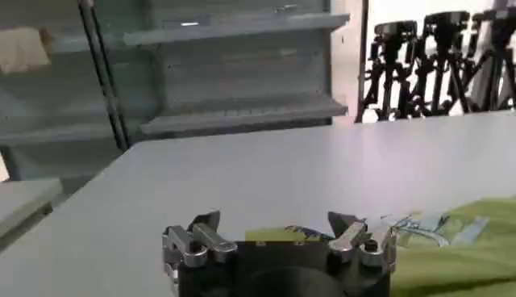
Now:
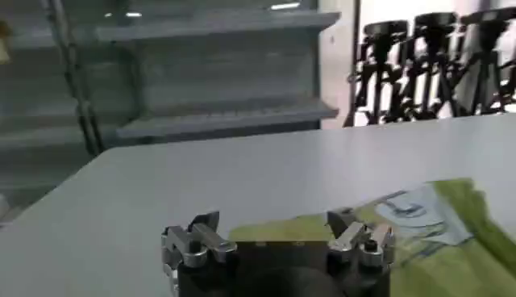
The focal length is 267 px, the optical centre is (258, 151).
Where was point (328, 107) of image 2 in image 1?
[338, 105]
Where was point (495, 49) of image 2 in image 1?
[509, 46]
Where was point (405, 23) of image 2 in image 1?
[414, 22]
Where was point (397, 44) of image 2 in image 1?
[406, 43]
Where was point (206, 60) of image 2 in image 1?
[223, 60]
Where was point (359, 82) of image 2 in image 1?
[368, 81]
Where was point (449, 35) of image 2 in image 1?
[461, 33]
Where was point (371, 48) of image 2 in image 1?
[381, 47]
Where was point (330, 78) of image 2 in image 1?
[341, 76]
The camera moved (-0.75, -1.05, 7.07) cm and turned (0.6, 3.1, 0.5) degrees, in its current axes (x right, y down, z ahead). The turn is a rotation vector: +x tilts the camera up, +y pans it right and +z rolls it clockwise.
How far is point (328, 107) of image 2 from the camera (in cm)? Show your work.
Match in image 1: (338, 105)
Lens distortion: small
With the camera's turn undone = (338, 105) rotated by (-0.6, -3.1, -0.5) degrees = (322, 108)
Shift in x = 322 - 328 = -6 px, too small to triangulate
Depth by eye ≈ 111.4 cm
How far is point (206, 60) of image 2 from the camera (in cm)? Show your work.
Match in image 1: (223, 60)
Lens distortion: small
With the camera's turn undone = (223, 60) rotated by (-0.6, -3.1, -0.5) degrees = (208, 63)
Shift in y = 63 - 60 = 3 px, too small to triangulate
Depth by eye ≈ 131.6 cm
